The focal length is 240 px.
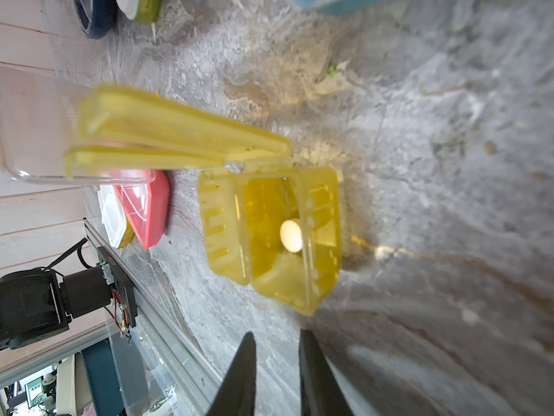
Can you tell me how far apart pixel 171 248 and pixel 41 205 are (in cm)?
57.2

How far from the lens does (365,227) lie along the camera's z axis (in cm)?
7.6

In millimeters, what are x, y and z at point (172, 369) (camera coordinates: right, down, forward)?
(-116, 168, 273)

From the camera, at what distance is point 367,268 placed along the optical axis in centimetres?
7.8

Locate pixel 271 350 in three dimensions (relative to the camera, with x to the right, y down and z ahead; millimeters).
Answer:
(-3, 69, 126)

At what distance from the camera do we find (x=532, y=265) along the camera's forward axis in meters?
0.05

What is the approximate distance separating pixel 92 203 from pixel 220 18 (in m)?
0.49

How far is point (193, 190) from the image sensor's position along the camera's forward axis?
0.16 meters

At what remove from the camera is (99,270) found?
1.273ft

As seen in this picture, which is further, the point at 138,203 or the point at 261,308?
the point at 138,203

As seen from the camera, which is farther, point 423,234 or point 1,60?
point 1,60

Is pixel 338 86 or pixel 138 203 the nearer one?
pixel 338 86

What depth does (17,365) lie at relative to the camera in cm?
54.9

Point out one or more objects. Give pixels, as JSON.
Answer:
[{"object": "small amber pillbox", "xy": [269, 241]}]

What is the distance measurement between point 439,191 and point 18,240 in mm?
780

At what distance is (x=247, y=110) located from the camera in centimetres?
10.5

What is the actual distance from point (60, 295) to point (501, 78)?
0.48 m

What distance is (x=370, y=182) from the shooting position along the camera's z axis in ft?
0.24
